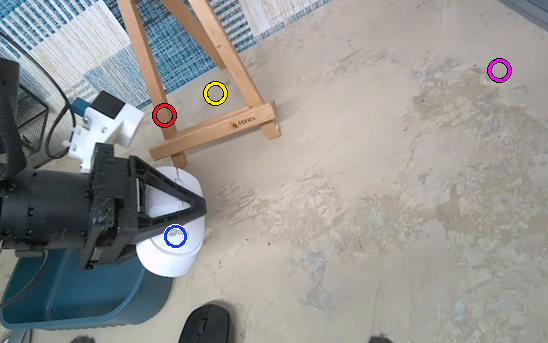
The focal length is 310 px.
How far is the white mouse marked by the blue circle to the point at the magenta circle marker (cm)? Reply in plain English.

It's about 38.3 centimetres.

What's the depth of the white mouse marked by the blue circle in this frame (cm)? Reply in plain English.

About 28.0 centimetres.

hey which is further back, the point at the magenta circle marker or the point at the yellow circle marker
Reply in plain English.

My answer is the point at the yellow circle marker.

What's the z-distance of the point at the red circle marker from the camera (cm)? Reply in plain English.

44.7 centimetres.

